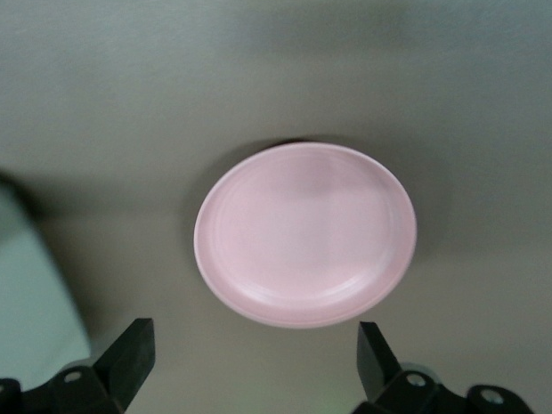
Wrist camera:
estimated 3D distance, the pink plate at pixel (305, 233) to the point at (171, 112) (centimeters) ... 16
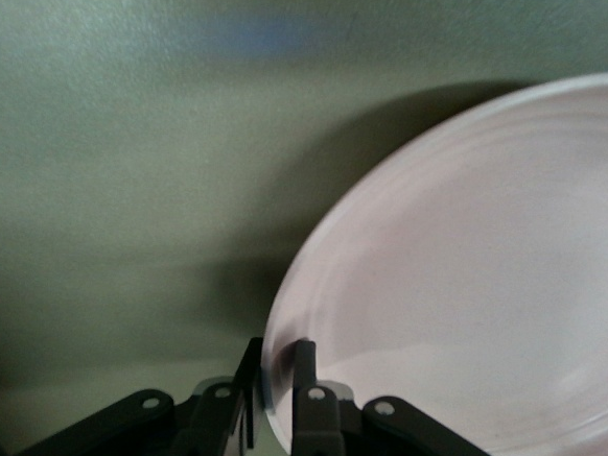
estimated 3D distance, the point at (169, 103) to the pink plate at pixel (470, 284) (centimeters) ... 12
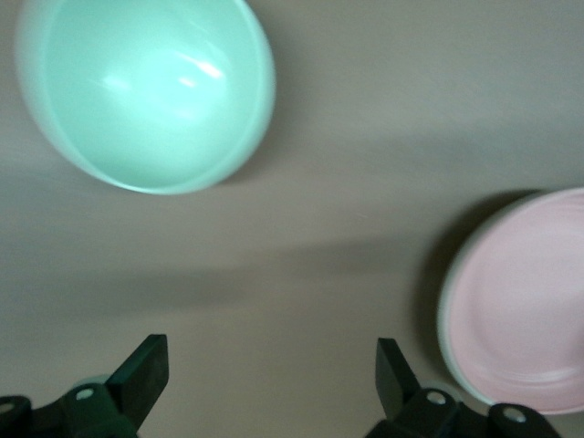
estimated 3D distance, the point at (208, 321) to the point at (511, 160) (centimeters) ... 28
